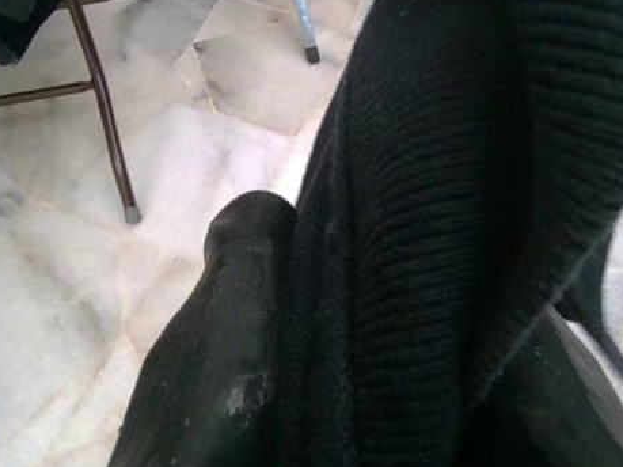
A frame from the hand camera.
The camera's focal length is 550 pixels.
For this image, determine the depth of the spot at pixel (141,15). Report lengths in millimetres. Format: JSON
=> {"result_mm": 1126}
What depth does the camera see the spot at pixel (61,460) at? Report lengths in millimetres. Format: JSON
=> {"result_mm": 738}
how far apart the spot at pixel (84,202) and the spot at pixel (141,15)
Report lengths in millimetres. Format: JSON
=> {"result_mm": 460}
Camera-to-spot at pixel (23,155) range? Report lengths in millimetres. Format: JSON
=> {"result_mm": 973}
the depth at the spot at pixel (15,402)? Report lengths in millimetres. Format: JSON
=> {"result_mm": 777}
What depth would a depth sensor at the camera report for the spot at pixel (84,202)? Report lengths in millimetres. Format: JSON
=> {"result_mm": 919}
